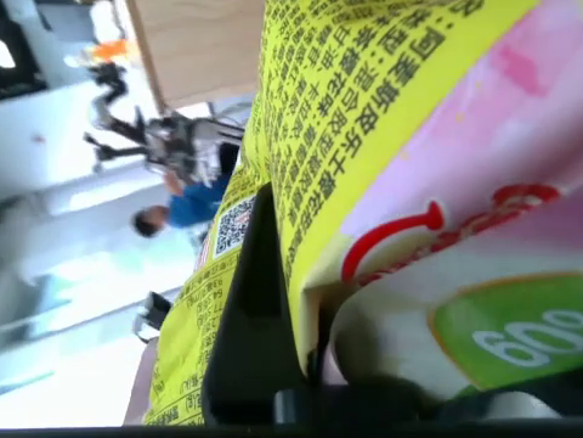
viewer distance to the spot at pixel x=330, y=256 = 0.067 m
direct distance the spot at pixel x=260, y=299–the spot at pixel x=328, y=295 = 0.017 m
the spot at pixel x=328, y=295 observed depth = 0.070 m
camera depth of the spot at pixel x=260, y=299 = 0.081 m
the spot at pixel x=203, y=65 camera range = 0.712 m
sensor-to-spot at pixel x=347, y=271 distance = 0.067 m
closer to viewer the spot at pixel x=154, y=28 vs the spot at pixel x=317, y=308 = The spot at pixel x=317, y=308
